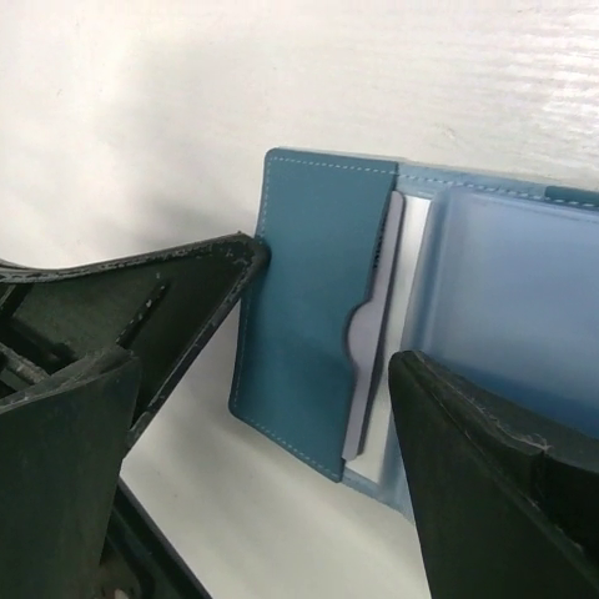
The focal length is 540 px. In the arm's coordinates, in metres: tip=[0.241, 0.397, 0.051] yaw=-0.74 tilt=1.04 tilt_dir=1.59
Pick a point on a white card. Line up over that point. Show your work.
White card: pixel (365, 362)
Spot straight below the gripper: (356, 338)
Offset right in the picture: about 0.004 m
Offset up in the picture: about -0.007 m
Picture right, in the arm's axes = (cos(yaw), sin(yaw)) = (cos(-0.74), sin(-0.74)) = (0.738, -0.674)
Picture up, in the arm's axes = (-sin(yaw), cos(yaw)) = (0.674, 0.738)
Move = offset right * picture right + offset up * picture up = 0.004 * (0.738, -0.674) + (-0.007) * (0.674, 0.738) = (-0.002, -0.008) m
Goal = tip + move = (0.241, 0.397) + (-0.002, -0.008) = (0.239, 0.389) m
Distance to move = sqrt((-0.002)^2 + (-0.008)^2) = 0.008 m
Lined up already (within 0.02 m)? 0.008 < 0.02, so yes
